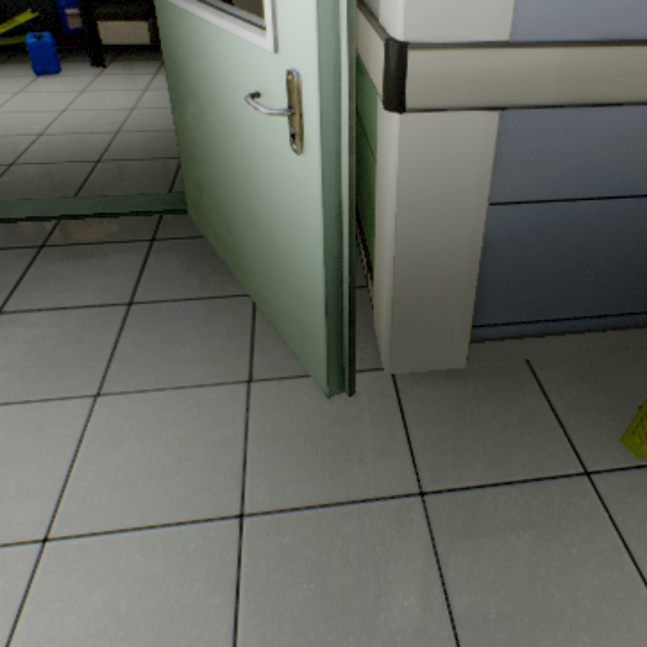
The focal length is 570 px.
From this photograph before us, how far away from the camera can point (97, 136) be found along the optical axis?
3.90m

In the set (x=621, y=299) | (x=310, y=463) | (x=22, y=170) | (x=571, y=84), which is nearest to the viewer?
(x=571, y=84)

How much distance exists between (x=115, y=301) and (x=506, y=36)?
1.84m

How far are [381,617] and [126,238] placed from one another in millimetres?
2071

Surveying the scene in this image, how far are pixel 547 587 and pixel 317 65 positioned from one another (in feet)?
4.55

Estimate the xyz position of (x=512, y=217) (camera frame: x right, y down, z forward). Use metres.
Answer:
(0.60, -0.34, 1.73)

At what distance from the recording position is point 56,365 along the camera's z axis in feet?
7.16

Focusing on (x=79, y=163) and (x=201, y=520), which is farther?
(x=79, y=163)

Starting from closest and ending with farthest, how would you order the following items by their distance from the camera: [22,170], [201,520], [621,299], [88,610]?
1. [88,610]
2. [201,520]
3. [621,299]
4. [22,170]

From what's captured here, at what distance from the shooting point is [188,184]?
2732 mm

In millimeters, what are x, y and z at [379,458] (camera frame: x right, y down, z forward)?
(179, 387, 1812)

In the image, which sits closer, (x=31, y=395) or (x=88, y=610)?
(x=88, y=610)

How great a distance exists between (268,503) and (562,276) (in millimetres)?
1171

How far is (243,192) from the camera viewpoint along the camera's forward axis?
80.1 inches

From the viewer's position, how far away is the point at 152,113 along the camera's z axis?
425 cm

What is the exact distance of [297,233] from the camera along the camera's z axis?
171cm

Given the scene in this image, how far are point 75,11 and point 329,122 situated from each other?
5.21 m

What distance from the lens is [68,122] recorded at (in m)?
4.12

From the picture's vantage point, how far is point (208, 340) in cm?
225

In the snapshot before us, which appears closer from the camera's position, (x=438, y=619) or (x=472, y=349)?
(x=438, y=619)

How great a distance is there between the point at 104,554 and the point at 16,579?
0.20m

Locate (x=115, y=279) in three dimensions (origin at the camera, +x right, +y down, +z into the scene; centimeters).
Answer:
(-89, -22, 258)

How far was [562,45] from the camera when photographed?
1339mm
